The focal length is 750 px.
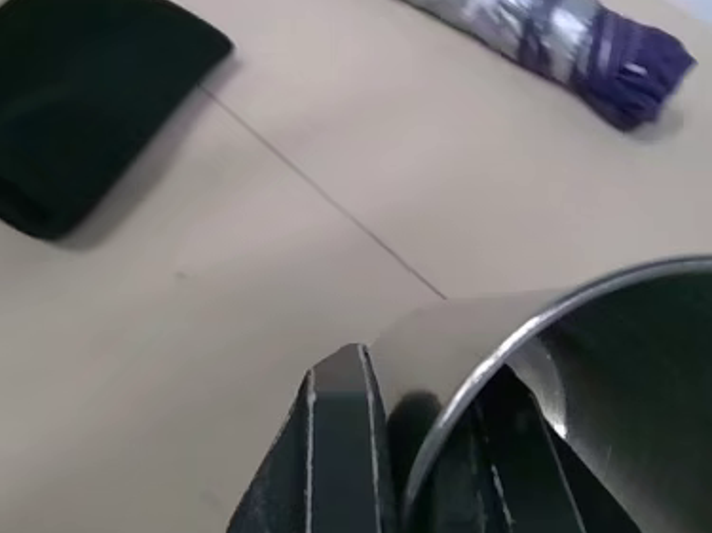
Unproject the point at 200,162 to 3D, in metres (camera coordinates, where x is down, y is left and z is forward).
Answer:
(-0.043, 0.064, 0.307)

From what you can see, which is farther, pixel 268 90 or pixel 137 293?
pixel 268 90

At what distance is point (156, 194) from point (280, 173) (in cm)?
5.4

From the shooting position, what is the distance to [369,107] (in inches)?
14.45

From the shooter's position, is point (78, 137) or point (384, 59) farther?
point (384, 59)

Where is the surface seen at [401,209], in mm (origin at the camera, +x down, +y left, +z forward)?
(-24, -19, 322)

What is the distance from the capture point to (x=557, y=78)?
0.424 m

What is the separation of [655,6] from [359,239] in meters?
0.362

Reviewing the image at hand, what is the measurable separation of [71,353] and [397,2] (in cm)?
30.4

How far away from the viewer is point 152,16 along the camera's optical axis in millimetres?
343

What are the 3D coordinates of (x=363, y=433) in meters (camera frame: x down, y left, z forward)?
(0.015, -0.001, 0.068)

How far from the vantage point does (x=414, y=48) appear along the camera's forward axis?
416mm

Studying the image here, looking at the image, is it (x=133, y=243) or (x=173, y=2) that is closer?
(x=133, y=243)

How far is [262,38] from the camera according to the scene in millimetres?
381

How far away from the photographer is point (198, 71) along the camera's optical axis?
1.089ft

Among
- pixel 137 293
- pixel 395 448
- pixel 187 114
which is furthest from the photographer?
pixel 187 114

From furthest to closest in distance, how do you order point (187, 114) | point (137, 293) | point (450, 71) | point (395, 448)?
point (450, 71) → point (187, 114) → point (137, 293) → point (395, 448)

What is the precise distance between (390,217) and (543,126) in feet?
0.423

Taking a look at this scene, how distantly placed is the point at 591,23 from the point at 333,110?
0.155m

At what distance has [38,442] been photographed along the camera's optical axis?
20.8 centimetres

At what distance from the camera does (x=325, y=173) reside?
324 mm

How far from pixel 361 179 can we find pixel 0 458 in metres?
0.186

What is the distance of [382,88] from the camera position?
0.381 meters
